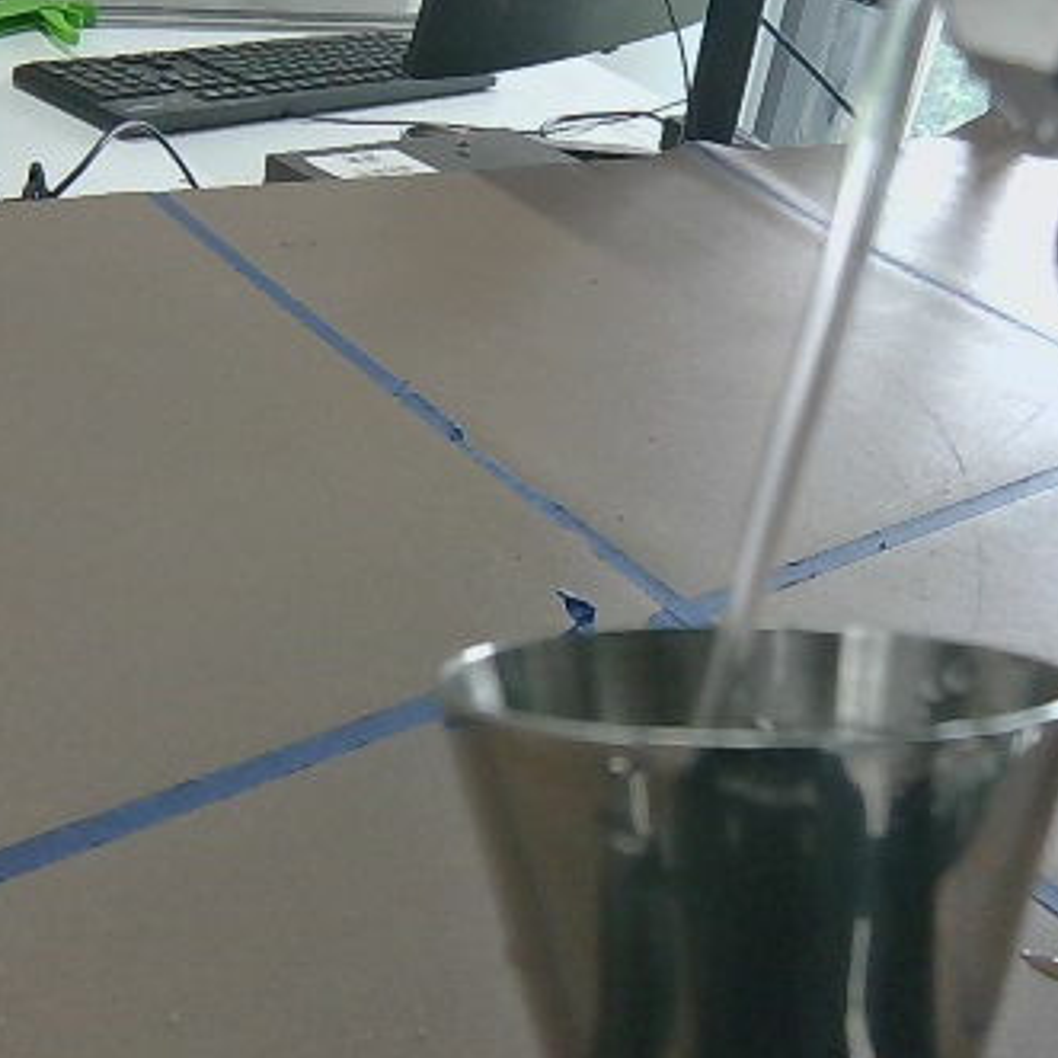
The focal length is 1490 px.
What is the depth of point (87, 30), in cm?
134.2
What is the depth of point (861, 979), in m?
0.178
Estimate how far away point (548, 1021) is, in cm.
19.0
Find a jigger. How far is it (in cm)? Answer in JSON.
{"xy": [765, 906], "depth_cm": 16.8}
